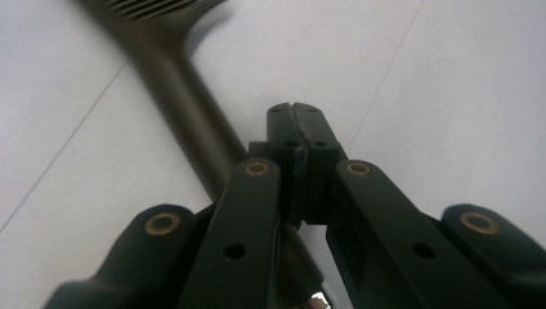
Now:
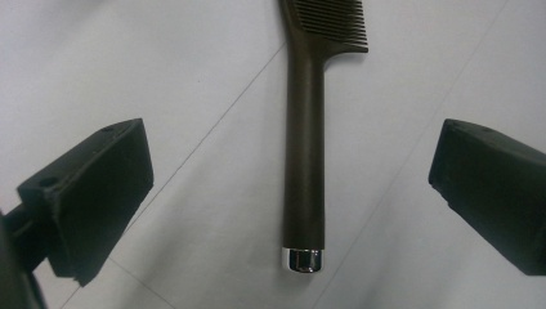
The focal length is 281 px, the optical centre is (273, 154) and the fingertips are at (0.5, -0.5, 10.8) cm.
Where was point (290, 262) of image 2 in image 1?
out of view
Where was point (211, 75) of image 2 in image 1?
[35, 95]
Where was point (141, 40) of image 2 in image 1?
out of view
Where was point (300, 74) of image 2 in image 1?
[165, 85]
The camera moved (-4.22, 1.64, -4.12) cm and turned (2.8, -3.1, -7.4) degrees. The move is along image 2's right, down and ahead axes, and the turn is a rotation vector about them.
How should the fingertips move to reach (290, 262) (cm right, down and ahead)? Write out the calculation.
Same point in image 1: out of view, so can't triangulate
Estimated depth ≈ 12.4 cm
Right of the camera = (x − centre x) × depth / focal length = (290 − 273) × 12.4 / 281 = 0.8 cm
Down from the camera = (y − centre y) × depth / focal length = (262 − 154) × 12.4 / 281 = 4.8 cm
From the fingertips = (right, down, depth) − fingertips = (0.8, 4.8, 12.4) − (0.5, -0.5, 10.8) = (0.3, 5.3, 1.6) cm
Between the fingers? no
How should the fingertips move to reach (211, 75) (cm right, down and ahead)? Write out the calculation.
Same point in image 1: (35, 95)
Lens distortion: small
With the camera's turn undone = (35, 95) rotated by (-2.8, 3.1, 7.4) degrees = (70, 84)
Parallax in x = 70 − 211 = -141 px
Pixels from centre = 70 − 273 = -203 px
Depth = (focal length × move right − pixels from centre × move ahead) / parallax = (281 × (-4.22) − (-203) × (-4.12)) / (-141) = (-1185.82 − 836.36) / (-141) = -2022.18 / (-141) = 14.3 cm
Right of the camera = (x − centre x) × depth / focal length = (211 − 273) × 14.3 / 281 = -3.2 cm
Down from the camera = (y − centre y) × depth / focal length = (75 − 154) × 14.3 / 281 = -4.0 cm
From the fingertips = (right, down, depth) − fingertips = (-3.2, -4.0, 14.3) − (0.5, -0.5, 10.8) = (-3.7, -3.5, 3.5) cm
Between the fingers? no
